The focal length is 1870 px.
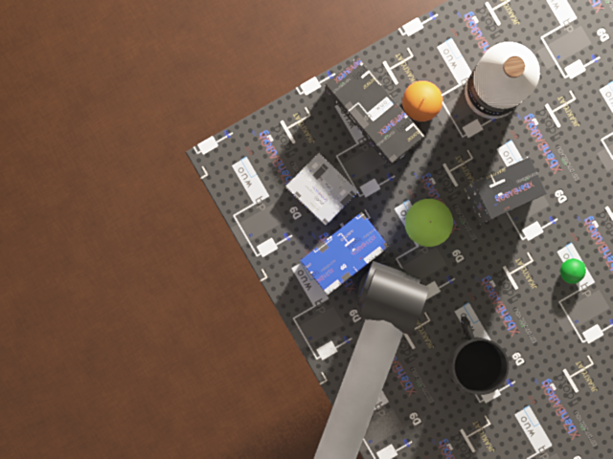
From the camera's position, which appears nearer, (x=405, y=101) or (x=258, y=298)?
(x=405, y=101)

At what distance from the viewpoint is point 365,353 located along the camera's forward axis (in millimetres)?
2472

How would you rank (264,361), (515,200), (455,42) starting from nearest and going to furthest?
(515,200), (455,42), (264,361)

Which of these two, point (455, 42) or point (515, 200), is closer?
point (515, 200)

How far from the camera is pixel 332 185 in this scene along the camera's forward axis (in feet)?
9.481

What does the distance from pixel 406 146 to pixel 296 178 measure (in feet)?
0.602

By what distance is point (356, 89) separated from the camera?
2.833 meters

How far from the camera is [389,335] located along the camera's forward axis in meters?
2.462

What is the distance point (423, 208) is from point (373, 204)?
9.8cm

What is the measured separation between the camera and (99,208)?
379.0 cm

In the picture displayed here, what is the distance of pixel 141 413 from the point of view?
12.384ft

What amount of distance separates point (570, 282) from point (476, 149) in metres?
0.253

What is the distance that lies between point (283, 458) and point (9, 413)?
56.2cm

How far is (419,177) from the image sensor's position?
2.917 meters

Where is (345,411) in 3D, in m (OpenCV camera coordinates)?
(0.052, 0.243, 2.491)

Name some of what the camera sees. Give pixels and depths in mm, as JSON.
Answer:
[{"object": "ball", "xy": [573, 271], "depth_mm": 2871}, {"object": "mug", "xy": [478, 363], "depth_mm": 2902}]

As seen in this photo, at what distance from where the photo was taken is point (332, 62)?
149.60 inches

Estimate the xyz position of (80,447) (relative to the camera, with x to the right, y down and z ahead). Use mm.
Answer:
(-455, 439, 3772)
